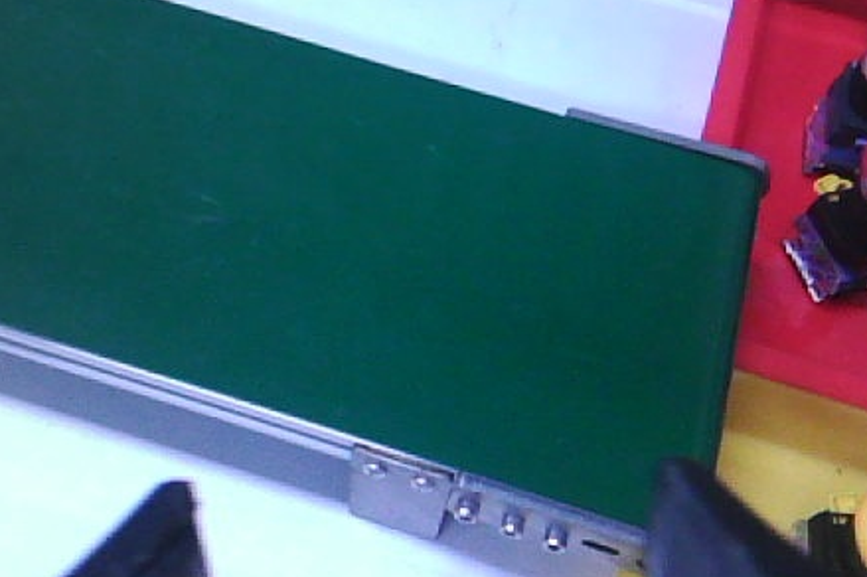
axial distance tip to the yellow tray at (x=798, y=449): 234 millimeters
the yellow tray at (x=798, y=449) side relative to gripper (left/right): Right
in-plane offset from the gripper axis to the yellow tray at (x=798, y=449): 143 millimeters to the right / 123 millimeters down
